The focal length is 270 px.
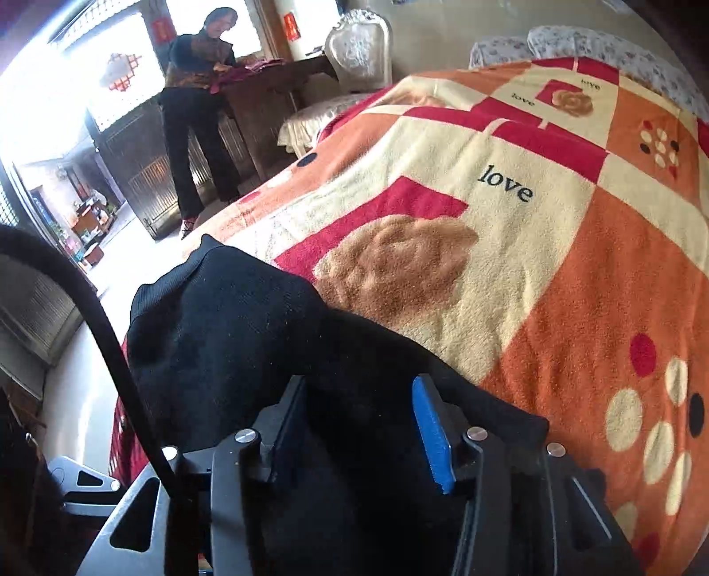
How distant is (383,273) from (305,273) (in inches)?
2.35

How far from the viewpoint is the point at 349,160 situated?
29.8 centimetres

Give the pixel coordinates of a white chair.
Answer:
(355,58)

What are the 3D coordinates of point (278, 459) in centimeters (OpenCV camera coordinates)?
(-2.2, 4.1, 6.6)

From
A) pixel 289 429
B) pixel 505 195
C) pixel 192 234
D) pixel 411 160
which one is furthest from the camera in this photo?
pixel 192 234

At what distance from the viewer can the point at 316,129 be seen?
3.439 feet

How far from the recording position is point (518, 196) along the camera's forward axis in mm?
184

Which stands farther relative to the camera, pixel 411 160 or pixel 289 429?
pixel 411 160

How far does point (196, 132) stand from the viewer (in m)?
1.13

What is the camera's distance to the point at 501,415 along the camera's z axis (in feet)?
0.33

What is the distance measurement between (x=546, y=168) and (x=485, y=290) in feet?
0.50

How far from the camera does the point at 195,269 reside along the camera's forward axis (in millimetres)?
185

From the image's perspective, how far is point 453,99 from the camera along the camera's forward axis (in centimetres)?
39.4

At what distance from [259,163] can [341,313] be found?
1.59 m

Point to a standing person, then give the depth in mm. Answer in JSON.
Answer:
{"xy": [195, 115], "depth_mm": 1027}

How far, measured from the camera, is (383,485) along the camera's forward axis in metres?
0.10

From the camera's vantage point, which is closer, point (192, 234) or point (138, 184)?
point (192, 234)

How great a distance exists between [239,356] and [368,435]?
0.07 metres

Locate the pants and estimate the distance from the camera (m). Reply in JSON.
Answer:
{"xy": [231, 337], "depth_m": 0.139}

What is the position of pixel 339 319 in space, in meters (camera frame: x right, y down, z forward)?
(-0.008, 0.004, 0.136)
